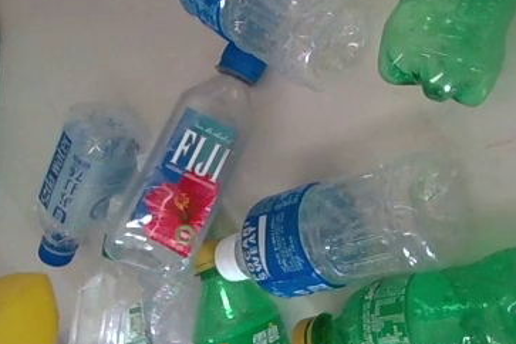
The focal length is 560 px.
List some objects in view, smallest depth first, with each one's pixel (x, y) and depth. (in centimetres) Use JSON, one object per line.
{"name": "clear plastic bottle", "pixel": [410, 212], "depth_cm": 27.3}
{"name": "clear bottle blue label", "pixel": [275, 256], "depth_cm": 31.5}
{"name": "clear plastic bottle", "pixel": [169, 209], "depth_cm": 34.9}
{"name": "clear bottle blue label", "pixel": [176, 203], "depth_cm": 35.0}
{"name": "clear plastic bottle", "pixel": [100, 148], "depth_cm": 44.9}
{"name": "clear bottle blue label", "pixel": [76, 186], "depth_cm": 45.2}

